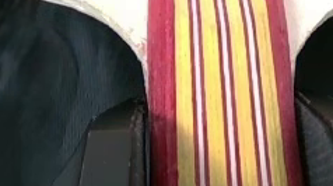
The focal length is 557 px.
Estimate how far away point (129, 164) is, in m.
0.070
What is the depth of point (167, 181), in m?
0.079
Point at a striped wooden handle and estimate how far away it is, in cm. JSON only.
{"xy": [221, 150], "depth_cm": 8.1}
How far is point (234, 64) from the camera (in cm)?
9.0
